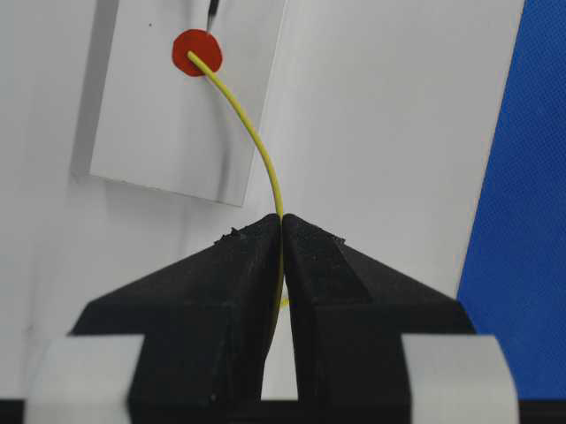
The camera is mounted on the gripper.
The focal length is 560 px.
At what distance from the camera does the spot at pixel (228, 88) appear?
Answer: Around 18.9 centimetres.
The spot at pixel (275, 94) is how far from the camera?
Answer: Around 20.9 centimetres.
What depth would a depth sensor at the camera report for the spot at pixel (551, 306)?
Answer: Around 22.5 centimetres.
